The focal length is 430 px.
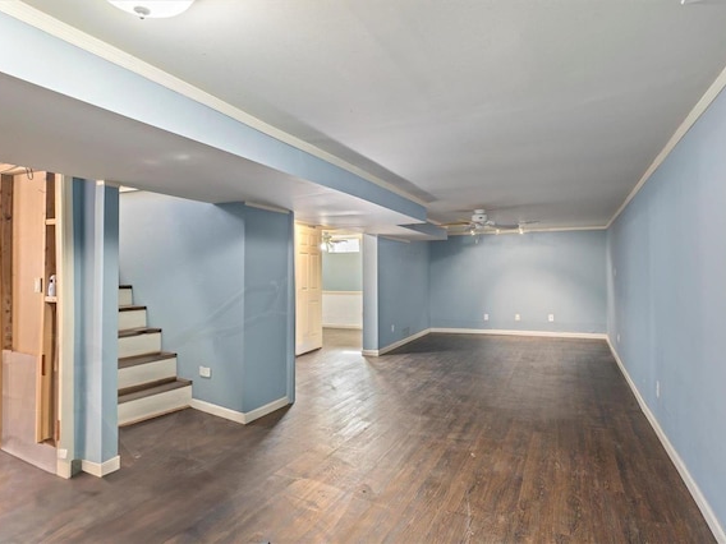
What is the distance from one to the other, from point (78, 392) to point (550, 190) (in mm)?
4668

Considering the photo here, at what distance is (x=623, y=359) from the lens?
19.0 ft

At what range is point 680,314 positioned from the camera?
111 inches

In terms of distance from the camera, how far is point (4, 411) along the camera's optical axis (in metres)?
3.26

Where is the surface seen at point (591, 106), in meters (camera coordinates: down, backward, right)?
(-0.87, -2.31, 1.20)

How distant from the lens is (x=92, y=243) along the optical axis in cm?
291

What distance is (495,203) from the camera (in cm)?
545

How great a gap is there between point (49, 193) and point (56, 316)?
2.88 feet

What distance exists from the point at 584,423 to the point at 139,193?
4980 millimetres

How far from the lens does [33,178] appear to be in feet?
10.3

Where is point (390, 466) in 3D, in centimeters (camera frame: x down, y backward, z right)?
(137, -303, 19)

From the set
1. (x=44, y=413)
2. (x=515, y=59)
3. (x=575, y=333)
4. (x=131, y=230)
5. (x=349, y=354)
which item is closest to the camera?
(x=515, y=59)

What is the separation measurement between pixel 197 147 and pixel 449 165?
2042 mm

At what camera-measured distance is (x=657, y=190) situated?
11.4 ft

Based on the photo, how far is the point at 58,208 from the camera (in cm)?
287

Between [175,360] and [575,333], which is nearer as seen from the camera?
[175,360]

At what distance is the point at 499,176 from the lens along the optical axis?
393cm

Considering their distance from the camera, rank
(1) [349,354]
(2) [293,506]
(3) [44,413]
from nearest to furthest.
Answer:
(2) [293,506]
(3) [44,413]
(1) [349,354]

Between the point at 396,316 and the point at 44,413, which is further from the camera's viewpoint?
the point at 396,316

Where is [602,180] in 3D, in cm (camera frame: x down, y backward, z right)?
(-87, -420, 229)

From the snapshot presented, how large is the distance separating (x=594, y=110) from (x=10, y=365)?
4.34m

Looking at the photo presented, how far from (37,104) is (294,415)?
328 centimetres

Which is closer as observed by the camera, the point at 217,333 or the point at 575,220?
the point at 217,333
